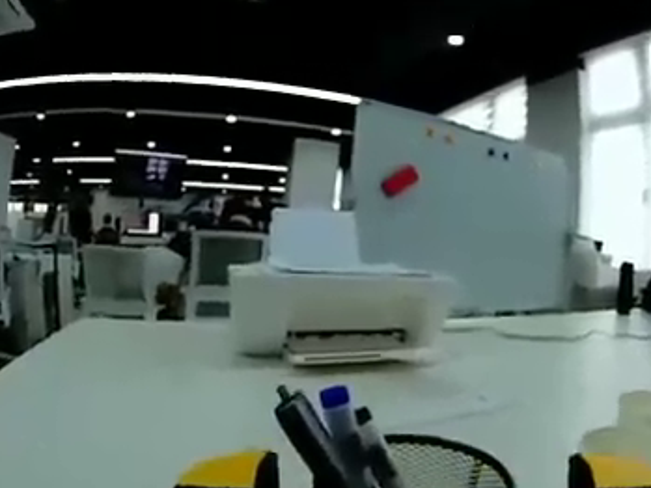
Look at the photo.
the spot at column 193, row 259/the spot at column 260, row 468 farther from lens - The spot at column 193, row 259
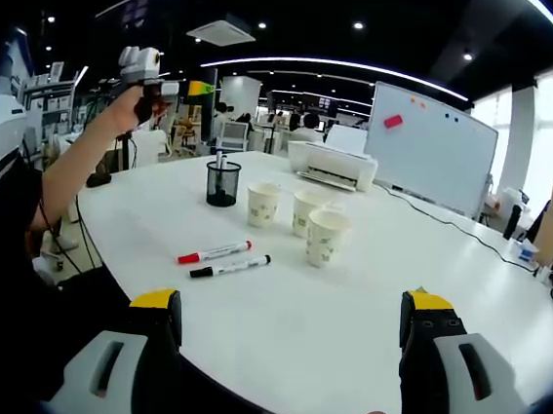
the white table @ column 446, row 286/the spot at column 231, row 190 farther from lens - The spot at column 231, row 190
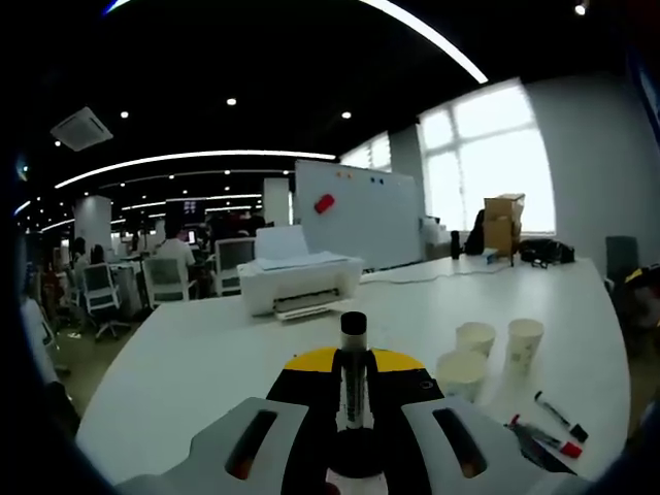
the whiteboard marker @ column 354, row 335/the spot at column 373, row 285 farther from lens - The spot at column 373, row 285
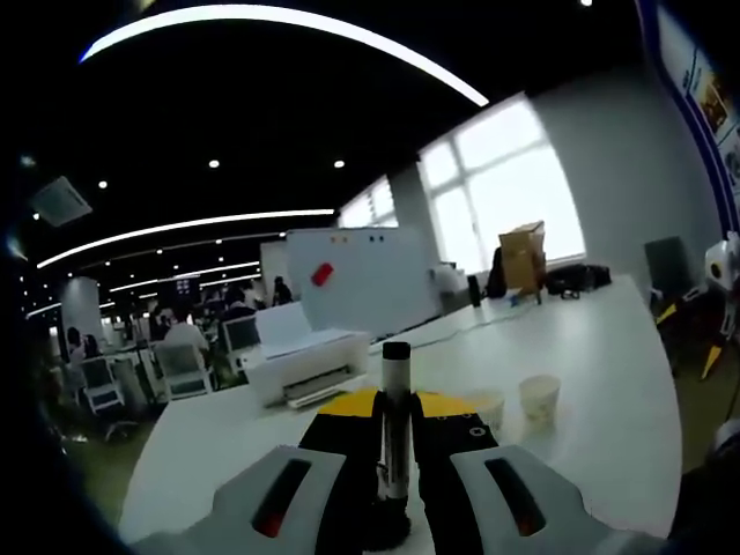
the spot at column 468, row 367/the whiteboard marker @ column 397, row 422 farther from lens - The spot at column 468, row 367
